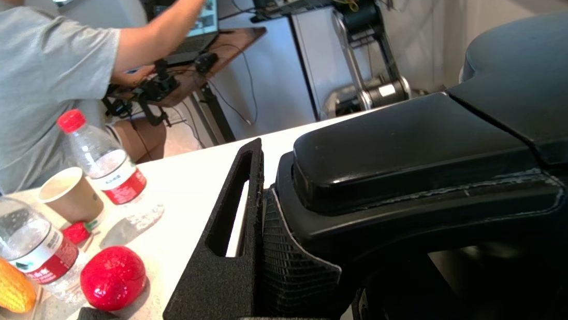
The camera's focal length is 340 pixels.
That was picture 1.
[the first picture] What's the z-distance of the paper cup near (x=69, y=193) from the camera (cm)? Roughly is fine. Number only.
53
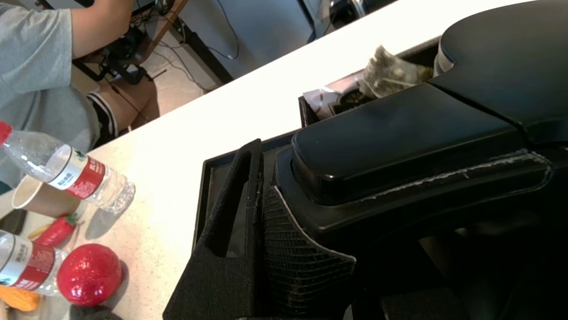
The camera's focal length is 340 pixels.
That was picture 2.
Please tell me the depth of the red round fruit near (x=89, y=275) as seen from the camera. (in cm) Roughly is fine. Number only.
41
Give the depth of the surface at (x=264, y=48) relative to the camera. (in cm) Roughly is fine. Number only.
189
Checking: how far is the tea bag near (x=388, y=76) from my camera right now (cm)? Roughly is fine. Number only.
28
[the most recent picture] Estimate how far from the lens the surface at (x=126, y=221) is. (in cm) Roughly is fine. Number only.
53
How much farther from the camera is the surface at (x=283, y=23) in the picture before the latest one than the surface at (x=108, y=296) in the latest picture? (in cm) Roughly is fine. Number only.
120
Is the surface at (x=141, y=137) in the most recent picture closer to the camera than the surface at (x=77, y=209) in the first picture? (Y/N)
N
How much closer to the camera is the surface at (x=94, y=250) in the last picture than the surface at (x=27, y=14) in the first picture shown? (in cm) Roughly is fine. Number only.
30
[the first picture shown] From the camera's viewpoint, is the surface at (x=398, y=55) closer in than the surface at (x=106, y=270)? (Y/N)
N
